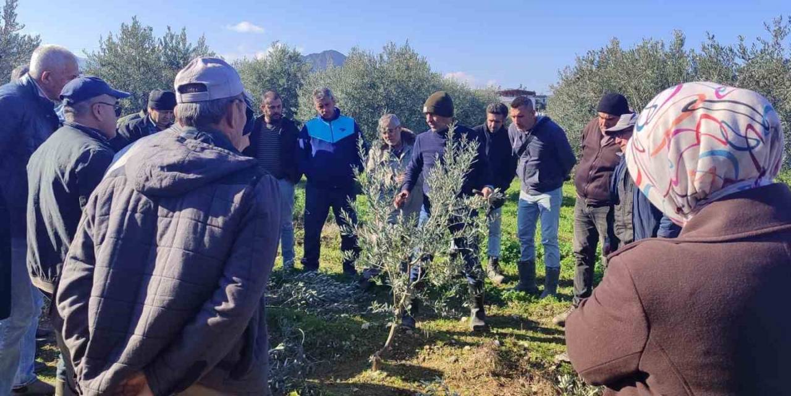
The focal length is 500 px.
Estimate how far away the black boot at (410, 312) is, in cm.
504.3
